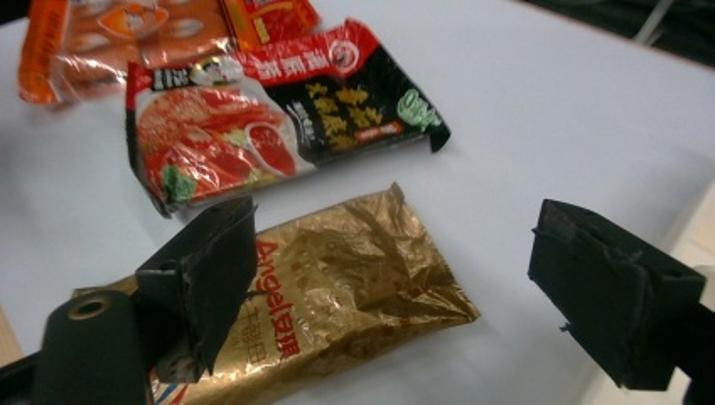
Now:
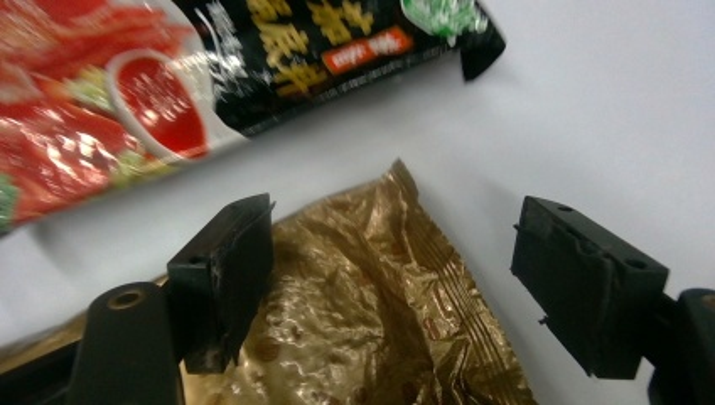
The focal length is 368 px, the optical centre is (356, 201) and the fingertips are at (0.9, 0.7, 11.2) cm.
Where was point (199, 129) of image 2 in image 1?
[291, 161]
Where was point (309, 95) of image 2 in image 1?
[348, 150]
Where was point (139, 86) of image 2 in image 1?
[260, 139]
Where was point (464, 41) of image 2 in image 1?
[429, 129]
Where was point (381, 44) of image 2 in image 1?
[387, 129]
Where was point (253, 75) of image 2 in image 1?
[318, 138]
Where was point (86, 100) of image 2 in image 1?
[235, 143]
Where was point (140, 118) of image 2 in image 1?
[261, 154]
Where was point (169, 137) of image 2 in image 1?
[276, 164]
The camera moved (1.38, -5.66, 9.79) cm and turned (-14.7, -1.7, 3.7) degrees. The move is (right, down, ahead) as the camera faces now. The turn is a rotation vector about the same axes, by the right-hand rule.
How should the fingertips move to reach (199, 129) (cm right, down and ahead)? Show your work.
Match in image 1: (291, 161)
Lens distortion: small
With the camera's turn undone = (291, 161) rotated by (14.7, 1.7, -3.7) degrees = (293, 65)
Disparity in x = 293 - 199 = 94 px
Pixels from centre = 293 - 356 = -63 px
Depth = (focal length * move right - pixels from centre * move ahead) / disparity = (368 * 1.38 - (-63) * 9.79) / 94 = (507.84 - (-616.77)) / 94 = 1124.61 / 94 = 12.0 cm
Right of the camera = (x - centre x) * depth / focal length = (199 - 356) * 12.0 / 368 = -5.1 cm
Down from the camera = (y - centre y) * depth / focal length = (129 - 201) * 12.0 / 368 = -2.3 cm
From the fingertips = (right, down, depth) - fingertips = (-5.1, -2.3, 12.0) - (0.9, 0.7, 11.2) = (-6.0, -3.0, 0.8) cm
Would the fingertips close on that exact spot? no
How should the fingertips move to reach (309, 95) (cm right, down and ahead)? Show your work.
Match in image 1: (348, 150)
Lens distortion: small
With the camera's turn undone = (348, 150) rotated by (14.7, 1.7, -3.7) degrees = (352, 48)
Disparity in y = 48 - 95 = -47 px
Pixels from centre = 48 - 201 = -153 px
Depth = (focal length * move down - pixels from centre * move ahead) / disparity = (368 * (-5.66) - (-153) * 9.79) / (-47) = (-2082.88 - (-1497.87)) / (-47) = -585.01 / (-47) = 12.4 cm
Right of the camera = (x - centre x) * depth / focal length = (309 - 356) * 12.4 / 368 = -1.6 cm
Down from the camera = (y - centre y) * depth / focal length = (95 - 201) * 12.4 / 368 = -3.6 cm
From the fingertips = (right, down, depth) - fingertips = (-1.6, -3.6, 12.4) - (0.9, 0.7, 11.2) = (-2.5, -4.3, 1.2) cm
Would the fingertips close on that exact spot? no
